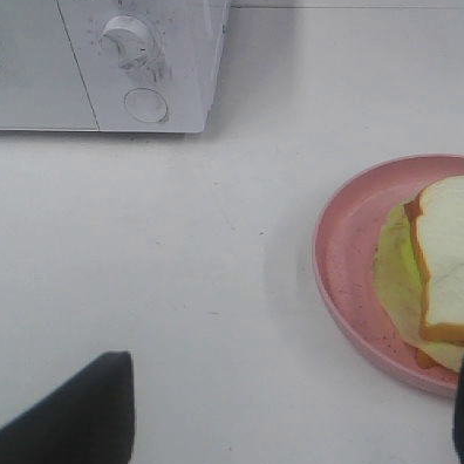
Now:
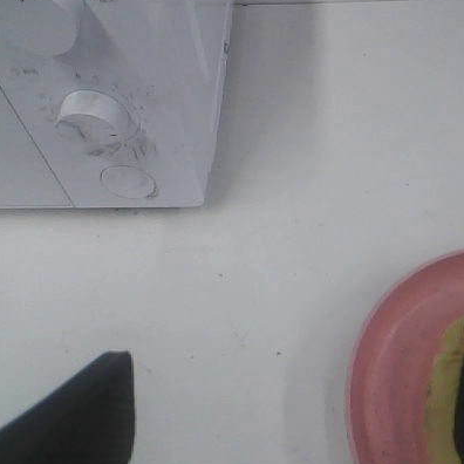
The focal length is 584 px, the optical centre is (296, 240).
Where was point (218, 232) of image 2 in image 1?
[214, 155]
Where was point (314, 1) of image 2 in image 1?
[296, 6]
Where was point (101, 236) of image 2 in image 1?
[119, 156]
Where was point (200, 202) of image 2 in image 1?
[202, 128]
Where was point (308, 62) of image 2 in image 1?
[290, 46]
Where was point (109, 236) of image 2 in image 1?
[126, 156]
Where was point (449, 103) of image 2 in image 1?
[400, 76]
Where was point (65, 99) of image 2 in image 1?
[108, 22]
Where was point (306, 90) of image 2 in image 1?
[287, 65]
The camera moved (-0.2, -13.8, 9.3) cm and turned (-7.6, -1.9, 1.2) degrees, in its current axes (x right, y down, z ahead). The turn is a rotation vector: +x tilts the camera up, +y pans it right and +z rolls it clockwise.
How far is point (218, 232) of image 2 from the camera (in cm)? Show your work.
In image 1: (214, 155)
Lens distortion: small
With the camera's turn undone = (214, 155) rotated by (7.6, 1.9, -1.2) degrees = (229, 76)
Parallax in y = 76 − 232 = -156 px
Pixels from centre = 76 − 240 = -164 px
Depth = (focal length × move down − pixels from centre × move ahead) ÷ parallax = (584 × (-13.8) − (-164) × 9.3) ÷ (-156) = (-8059.2 − (-1525.2)) ÷ (-156) = -6534 ÷ (-156) = 41.9 cm
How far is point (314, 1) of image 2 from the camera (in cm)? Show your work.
In image 1: (296, 6)
Lens distortion: small
With the camera's turn undone = (296, 6) rotated by (7.6, 1.9, -1.2) degrees = (310, -90)
Parallax in y = -90 − 1 = -91 px
Pixels from centre = -90 − 240 = -330 px
Depth = (focal length × move down − pixels from centre × move ahead) ÷ parallax = (584 × (-13.8) − (-330) × 9.3) ÷ (-91) = (-8059.2 − (-3069)) ÷ (-91) = -4990.2 ÷ (-91) = 54.8 cm
